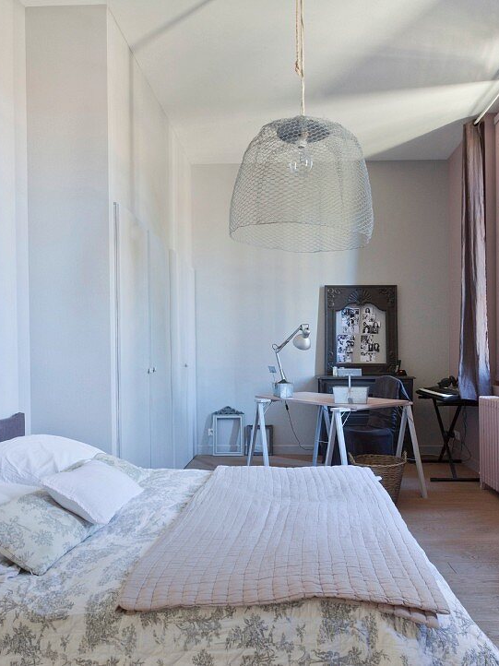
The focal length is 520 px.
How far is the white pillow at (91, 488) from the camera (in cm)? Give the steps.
Edges: (44, 477), (111, 519)
Real size: about 28.2 cm
Size in the image = sqrt((111 - 44)^2 + (519 - 477)^2) = 79 px
Distance = focal length * real size / size in the image = 520 * 28.2 / 79 = 185.6 cm
